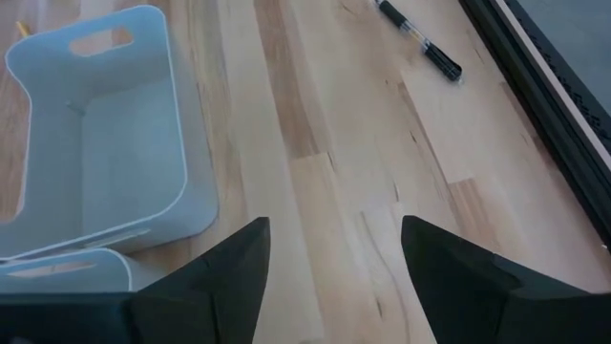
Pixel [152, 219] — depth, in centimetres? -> about 19.7 centimetres
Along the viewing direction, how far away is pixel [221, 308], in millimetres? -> about 63 millimetres
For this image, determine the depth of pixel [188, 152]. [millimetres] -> about 218 millimetres
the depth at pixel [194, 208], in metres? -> about 0.222 metres
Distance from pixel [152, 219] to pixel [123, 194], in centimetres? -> about 11.8 centimetres
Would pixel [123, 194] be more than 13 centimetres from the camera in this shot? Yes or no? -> yes
